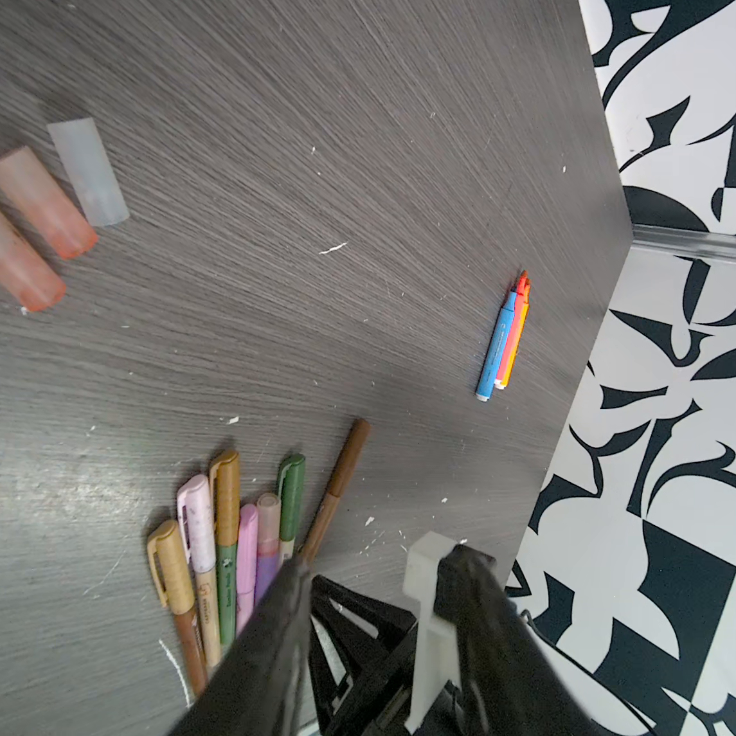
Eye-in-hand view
For alignment with the orange pen at (x=525, y=282), the direction of travel is right.
Lining my fingers up with the brown pen at (x=165, y=547) takes a sideways move of 11 centimetres left.
Looking through the camera, the brown pen at (x=165, y=547) is about 23 centimetres away.
Looking down the gripper's axis, the fingertips are behind the orange pen at (x=525, y=282) by 41 centimetres.
